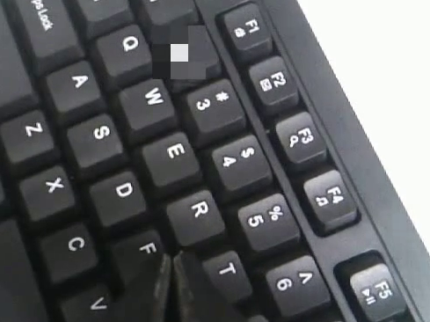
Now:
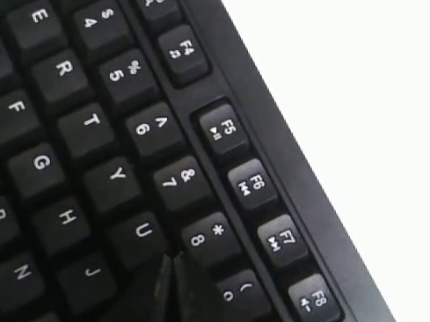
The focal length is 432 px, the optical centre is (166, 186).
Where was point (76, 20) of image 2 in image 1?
[214, 158]
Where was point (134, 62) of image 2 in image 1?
[276, 207]
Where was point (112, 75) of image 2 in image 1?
[252, 220]
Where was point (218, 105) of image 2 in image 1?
[369, 261]
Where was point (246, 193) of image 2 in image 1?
out of view
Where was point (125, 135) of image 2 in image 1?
[262, 288]
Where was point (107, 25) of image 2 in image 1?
[247, 165]
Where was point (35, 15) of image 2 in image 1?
[171, 150]
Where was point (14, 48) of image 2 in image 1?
[146, 183]
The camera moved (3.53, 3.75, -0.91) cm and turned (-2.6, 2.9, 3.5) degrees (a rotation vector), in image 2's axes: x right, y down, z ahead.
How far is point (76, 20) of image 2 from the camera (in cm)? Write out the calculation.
Match in image 1: (214, 158)
Lens distortion: small
Without the rotation = (214, 158) rotated by (2.6, -2.9, -3.5) degrees = (190, 136)
Parallax in y = 136 − 20 = 116 px
Pixels from centre = 136 − 186 = -50 px
Depth = (focal length × move down − pixels from centre × move ahead) ÷ parallax = (432 × 3.75 − (-50) × (-0.91)) ÷ 116 = (1620 − 45.5) ÷ 116 = 1574.5 ÷ 116 = 13.6 cm
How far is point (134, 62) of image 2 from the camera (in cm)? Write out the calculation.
Match in image 1: (276, 207)
Lens distortion: small
Without the rotation = (276, 207) rotated by (2.6, -2.9, -3.5) degrees = (253, 181)
Parallax in x = 253 − 134 = 119 px
Pixels from centre = 253 − 166 = 87 px
Depth = (focal length × move right − pixels from centre × move ahead) ÷ parallax = (432 × 3.53 − 87 × (-0.91)) ÷ 119 = (1524.96 − (-79.17)) ÷ 119 = 1604.13 ÷ 119 = 13.5 cm
